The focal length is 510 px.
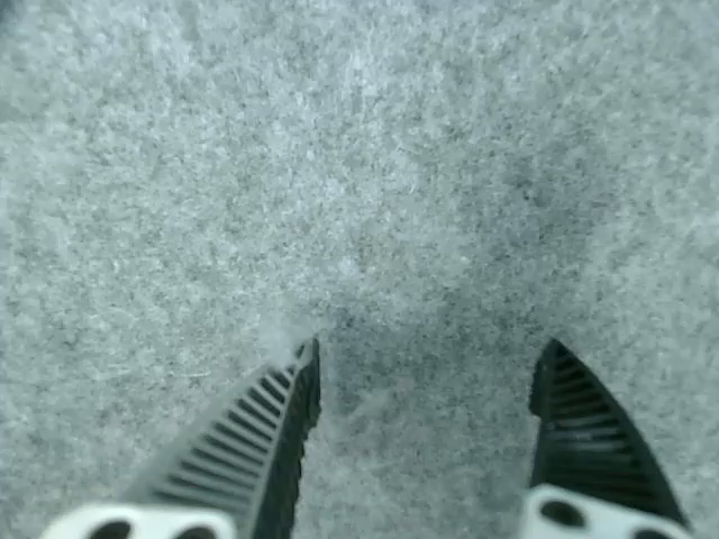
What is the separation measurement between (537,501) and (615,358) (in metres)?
0.110

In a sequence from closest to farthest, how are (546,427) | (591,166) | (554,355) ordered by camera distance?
(546,427)
(554,355)
(591,166)

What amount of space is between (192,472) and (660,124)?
5.68 inches

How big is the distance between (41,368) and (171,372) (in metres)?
0.035

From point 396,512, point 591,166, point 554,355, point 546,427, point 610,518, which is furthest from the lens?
point 396,512

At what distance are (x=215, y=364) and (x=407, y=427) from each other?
0.064 m

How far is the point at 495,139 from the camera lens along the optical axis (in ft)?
0.452

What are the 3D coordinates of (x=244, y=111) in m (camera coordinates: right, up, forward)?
(-0.029, 0.041, 0.128)

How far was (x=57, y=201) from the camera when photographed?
0.428 ft

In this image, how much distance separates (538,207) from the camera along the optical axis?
5.72 inches

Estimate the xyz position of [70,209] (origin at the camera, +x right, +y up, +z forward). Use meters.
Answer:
(-0.074, 0.016, 0.131)

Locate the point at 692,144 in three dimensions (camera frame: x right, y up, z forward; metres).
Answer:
(0.094, 0.036, 0.143)

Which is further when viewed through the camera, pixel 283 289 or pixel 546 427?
pixel 283 289

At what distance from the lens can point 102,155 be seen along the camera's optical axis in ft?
0.420

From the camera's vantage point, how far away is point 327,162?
0.135m

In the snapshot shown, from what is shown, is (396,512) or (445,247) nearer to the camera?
(445,247)

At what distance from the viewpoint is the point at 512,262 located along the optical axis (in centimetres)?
15.0

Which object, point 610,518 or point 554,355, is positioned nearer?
point 610,518

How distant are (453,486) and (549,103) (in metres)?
0.126

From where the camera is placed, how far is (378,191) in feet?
0.455

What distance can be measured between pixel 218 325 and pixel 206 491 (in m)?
0.071

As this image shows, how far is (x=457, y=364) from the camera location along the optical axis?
159mm

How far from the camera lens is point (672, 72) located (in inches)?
5.36
